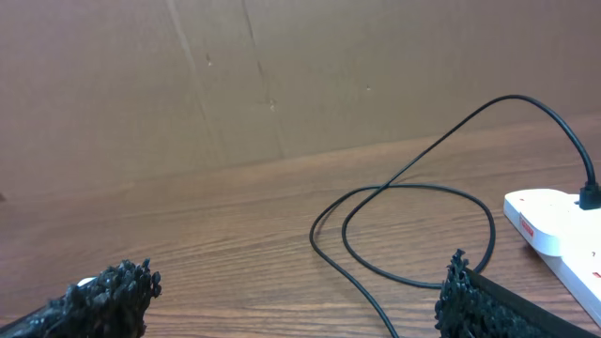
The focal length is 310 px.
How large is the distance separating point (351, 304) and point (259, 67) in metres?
0.459

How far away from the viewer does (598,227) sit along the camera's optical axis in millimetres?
244

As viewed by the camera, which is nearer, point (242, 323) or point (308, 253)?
point (242, 323)

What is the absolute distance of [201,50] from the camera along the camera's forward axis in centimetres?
59.4

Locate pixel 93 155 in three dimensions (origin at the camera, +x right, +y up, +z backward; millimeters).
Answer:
(-501, 30, -740)

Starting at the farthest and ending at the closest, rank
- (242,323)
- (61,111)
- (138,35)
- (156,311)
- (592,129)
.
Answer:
(61,111) > (138,35) > (592,129) > (156,311) > (242,323)

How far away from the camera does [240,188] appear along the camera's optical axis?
1.913 ft

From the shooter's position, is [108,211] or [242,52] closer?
[242,52]

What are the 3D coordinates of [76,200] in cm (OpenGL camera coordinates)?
(-53.5, -7.9, -72.9)

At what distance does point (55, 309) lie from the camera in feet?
0.204

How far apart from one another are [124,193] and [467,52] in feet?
2.487

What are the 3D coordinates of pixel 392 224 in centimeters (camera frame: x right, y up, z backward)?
(12.1, -7.3, -38.7)

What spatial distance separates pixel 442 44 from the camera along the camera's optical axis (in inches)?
20.67

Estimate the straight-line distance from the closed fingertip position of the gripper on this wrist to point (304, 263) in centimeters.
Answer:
28.1

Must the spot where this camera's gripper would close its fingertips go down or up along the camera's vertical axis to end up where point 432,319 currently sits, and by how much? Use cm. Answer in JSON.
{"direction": "down", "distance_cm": 9.9}

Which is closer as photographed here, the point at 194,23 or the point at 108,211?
the point at 194,23

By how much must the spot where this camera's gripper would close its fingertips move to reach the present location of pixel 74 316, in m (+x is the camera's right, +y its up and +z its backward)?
(-0.047, 0.003, 0.031)

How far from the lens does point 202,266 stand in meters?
0.402

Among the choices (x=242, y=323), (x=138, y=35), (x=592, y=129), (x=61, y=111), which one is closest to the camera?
(x=242, y=323)

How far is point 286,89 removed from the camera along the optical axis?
60.1 cm

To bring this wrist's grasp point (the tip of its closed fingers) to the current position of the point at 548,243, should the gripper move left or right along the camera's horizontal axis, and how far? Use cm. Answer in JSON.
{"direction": "right", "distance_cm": 21.6}

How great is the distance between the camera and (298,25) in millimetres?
549

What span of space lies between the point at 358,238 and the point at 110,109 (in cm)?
62.2

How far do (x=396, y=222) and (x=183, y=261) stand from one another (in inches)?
11.51

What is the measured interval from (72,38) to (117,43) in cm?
10.0

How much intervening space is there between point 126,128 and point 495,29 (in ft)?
2.494

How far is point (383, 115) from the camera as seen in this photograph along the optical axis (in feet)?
1.943
